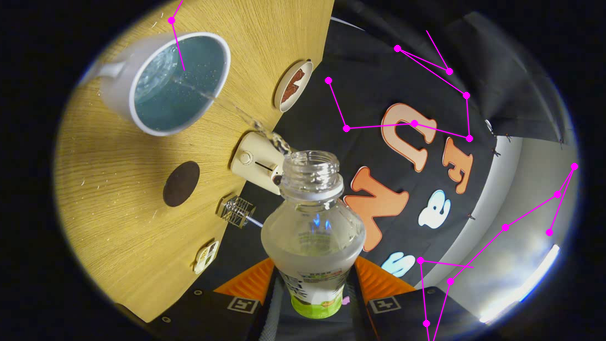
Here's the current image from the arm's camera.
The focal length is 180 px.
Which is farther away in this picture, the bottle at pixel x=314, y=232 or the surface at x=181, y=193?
The surface at x=181, y=193.

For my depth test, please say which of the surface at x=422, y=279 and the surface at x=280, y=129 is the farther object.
The surface at x=422, y=279.

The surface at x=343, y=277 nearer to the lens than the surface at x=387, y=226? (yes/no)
Yes.

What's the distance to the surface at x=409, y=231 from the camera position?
Around 76cm.

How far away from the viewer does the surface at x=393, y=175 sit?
Around 75cm.

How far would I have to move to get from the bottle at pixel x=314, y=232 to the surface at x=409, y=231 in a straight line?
Around 92cm.

